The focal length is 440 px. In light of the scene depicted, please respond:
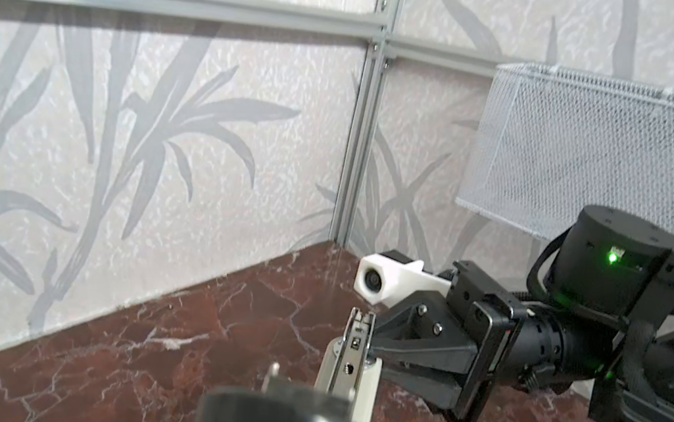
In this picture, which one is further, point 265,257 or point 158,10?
point 265,257

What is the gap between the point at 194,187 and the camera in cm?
67.3

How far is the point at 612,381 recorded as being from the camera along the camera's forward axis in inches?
12.60

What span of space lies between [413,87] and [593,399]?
60.3cm

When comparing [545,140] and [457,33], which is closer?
[545,140]

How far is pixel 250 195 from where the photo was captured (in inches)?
30.23

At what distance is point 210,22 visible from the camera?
607 mm

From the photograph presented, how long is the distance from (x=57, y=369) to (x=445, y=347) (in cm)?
45.8

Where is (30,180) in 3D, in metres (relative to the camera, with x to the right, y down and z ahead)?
(-0.366, -0.035, 0.490)

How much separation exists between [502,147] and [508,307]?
16.21 inches

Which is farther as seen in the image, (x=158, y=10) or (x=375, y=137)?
(x=375, y=137)

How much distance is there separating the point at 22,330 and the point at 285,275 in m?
0.414

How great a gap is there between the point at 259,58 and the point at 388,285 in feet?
1.464

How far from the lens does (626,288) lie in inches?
12.28

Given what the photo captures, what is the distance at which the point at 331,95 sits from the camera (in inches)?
32.97

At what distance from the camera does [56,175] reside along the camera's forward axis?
51.2cm

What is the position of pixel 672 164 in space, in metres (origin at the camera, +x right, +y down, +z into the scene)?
(0.393, -0.045, 0.601)

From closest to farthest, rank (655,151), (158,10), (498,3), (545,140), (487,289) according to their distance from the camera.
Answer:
(487,289) < (158,10) < (655,151) < (545,140) < (498,3)

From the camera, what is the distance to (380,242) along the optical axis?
36.69 inches

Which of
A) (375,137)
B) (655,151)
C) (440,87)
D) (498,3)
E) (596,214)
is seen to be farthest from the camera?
(375,137)

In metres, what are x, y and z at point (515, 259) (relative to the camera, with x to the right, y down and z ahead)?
(0.283, 0.080, 0.762)

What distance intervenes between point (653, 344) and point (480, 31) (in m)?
0.542

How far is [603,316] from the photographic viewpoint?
0.318m
